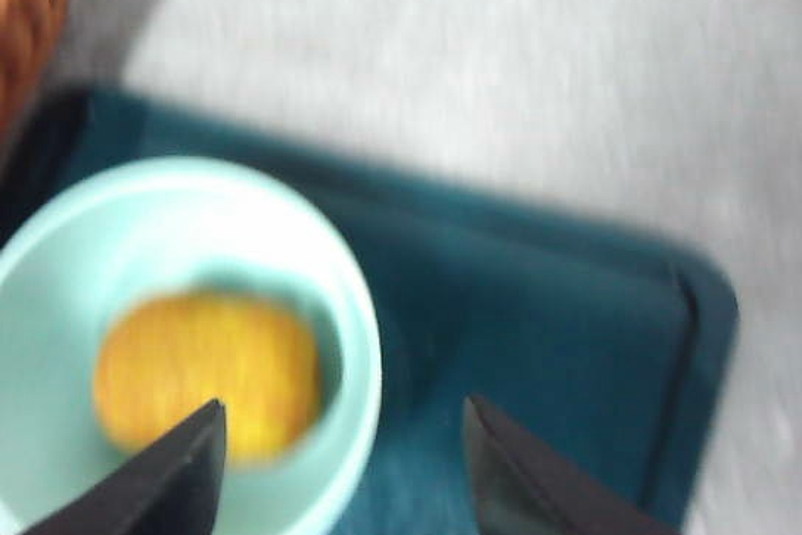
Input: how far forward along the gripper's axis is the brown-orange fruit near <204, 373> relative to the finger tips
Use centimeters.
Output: 6.2 cm
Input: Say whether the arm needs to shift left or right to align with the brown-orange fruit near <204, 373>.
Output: Left
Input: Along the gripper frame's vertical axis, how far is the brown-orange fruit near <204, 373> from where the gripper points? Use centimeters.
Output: Down by 2.7 cm
